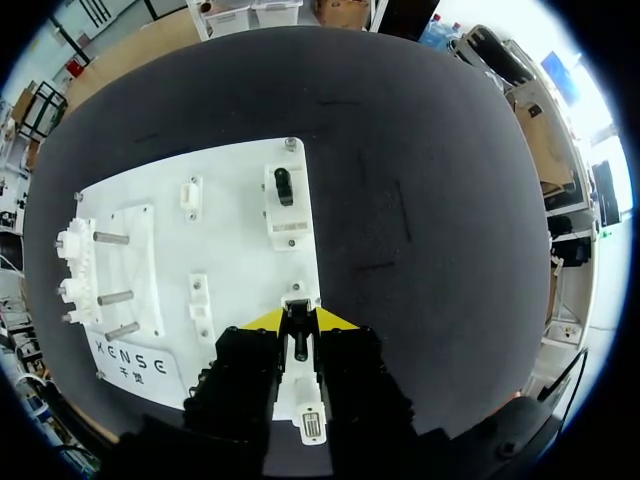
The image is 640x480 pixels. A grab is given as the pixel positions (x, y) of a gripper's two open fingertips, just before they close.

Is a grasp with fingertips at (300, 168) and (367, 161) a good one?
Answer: No

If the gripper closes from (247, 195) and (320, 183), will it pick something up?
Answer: Yes

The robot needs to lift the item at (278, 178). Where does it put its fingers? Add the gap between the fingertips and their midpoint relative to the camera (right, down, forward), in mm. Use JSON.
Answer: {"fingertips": [[255, 199], [314, 191]], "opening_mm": 39, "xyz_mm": [-15, -25, 136]}

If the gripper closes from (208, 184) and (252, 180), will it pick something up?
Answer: No

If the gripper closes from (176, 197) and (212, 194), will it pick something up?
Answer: Yes

